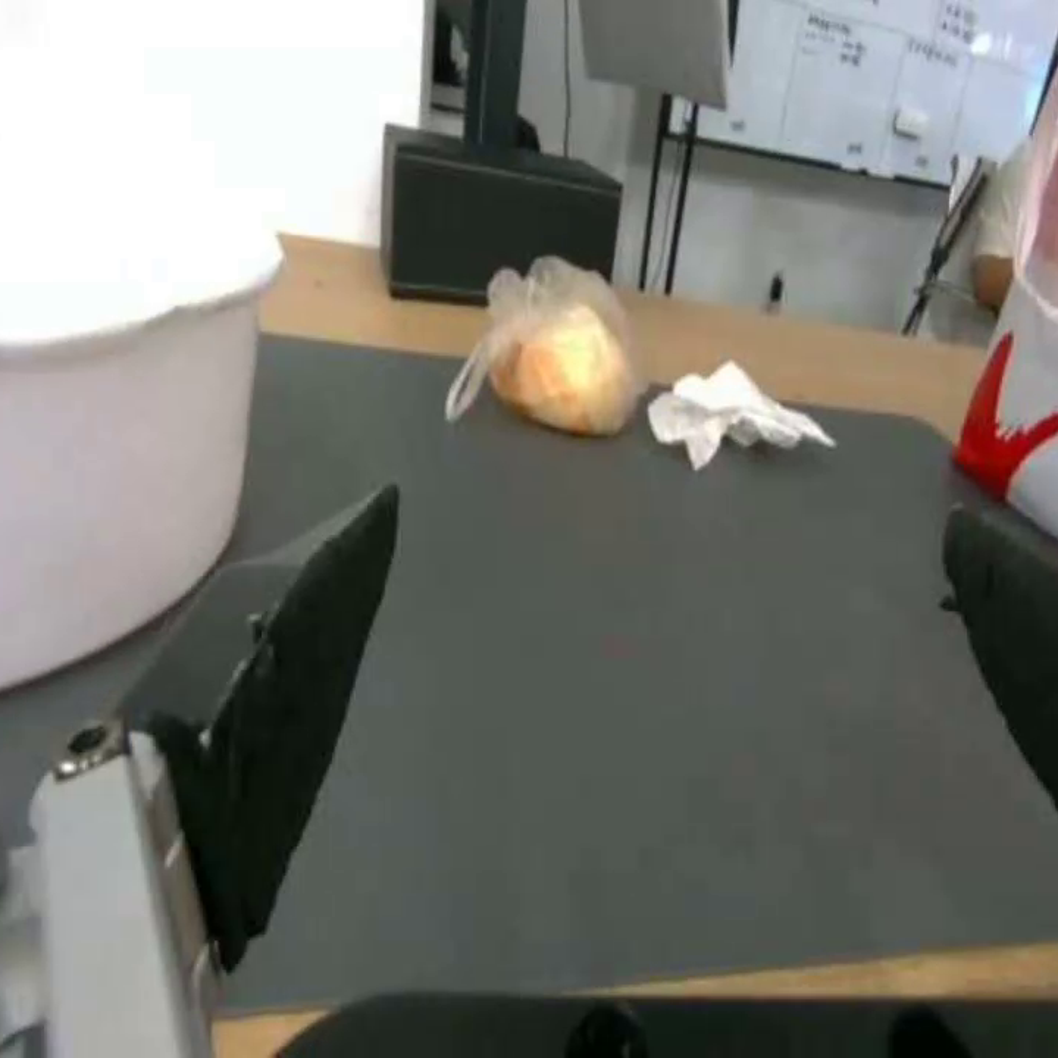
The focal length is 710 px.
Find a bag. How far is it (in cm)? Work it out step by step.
Position in the image: (553, 350)
Endpoints: (542, 422), (558, 258)
Size in pixels = sqrt((558 - 542)^2 + (422 - 258)^2) = 165 px
Real size: about 10.9 cm
Distance from the camera = focal length * real size / size in pixels = 710 * 10.9 / 165 = 46.9 cm
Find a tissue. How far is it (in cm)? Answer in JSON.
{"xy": [719, 406], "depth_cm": 48.2}
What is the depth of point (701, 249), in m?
3.155
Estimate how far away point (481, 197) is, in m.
0.603
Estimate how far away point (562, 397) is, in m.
0.438
